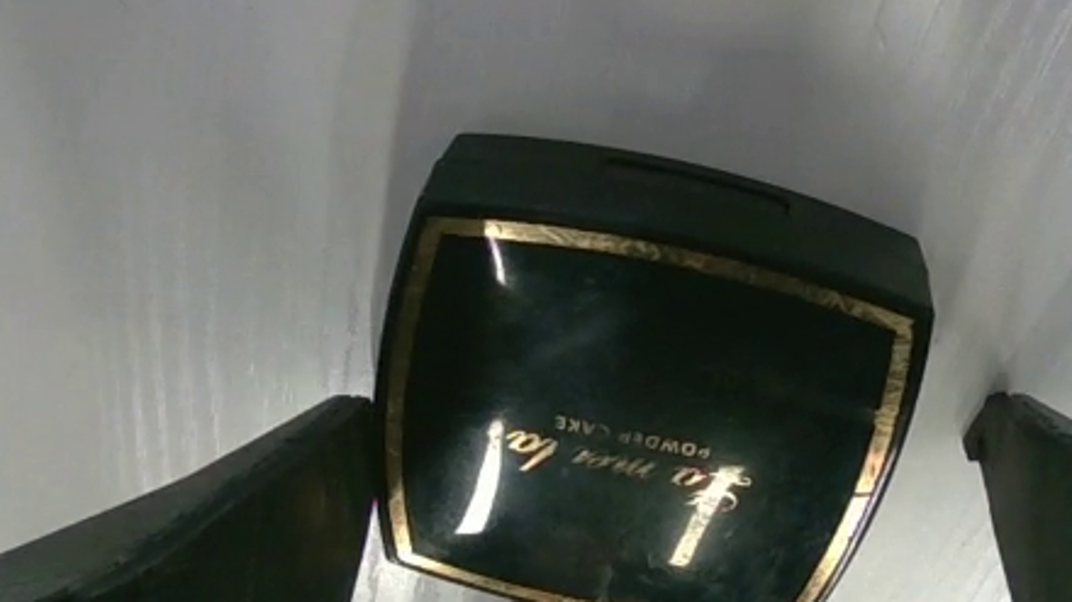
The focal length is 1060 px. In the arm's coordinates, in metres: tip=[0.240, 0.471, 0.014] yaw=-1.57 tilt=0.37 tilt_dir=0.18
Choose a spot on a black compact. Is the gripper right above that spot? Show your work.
Black compact: at (659, 318)
Going straight down, the gripper lands at: (675, 414)
Offset right in the image ≈ -0.001 m
Offset up in the image ≈ 0.025 m
Image right, in the arm's axes = (cos(yaw), sin(yaw)) = (cos(-1.57), sin(-1.57)) = (0.001, -1.000)
Image up, in the arm's axes = (-sin(yaw), cos(yaw)) = (1.000, 0.001)
Move = offset right × image right + offset up × image up = -0.001 × (0.001, -1.000) + 0.025 × (1.000, 0.001) = (0.025, 0.001) m
Goal = tip + move = (0.240, 0.471) + (0.025, 0.001) = (0.265, 0.472) m
Distance to move = √(0.025² + 0.001²) = 0.025 m
Lined up (within 0.02 m)? 0.025 ≥ 0.02, so no
